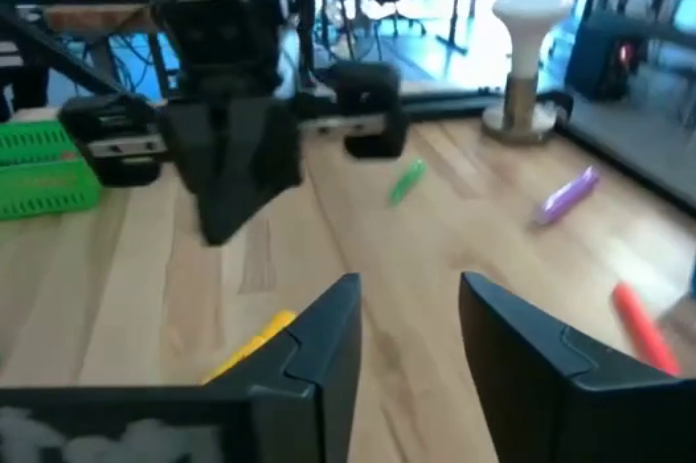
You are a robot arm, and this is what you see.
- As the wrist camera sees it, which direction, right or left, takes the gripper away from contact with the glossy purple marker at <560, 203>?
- left
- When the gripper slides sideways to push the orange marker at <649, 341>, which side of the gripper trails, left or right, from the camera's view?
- left
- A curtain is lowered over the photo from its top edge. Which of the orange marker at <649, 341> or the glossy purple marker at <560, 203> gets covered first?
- the glossy purple marker
